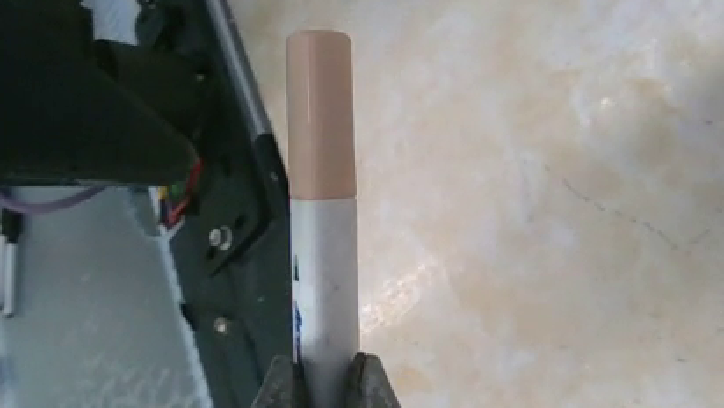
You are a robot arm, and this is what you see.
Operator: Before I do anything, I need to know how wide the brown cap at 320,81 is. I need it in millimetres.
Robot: 12mm.
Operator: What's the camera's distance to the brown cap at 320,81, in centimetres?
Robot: 13.7cm.
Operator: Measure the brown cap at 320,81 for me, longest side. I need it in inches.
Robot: 1.2in.
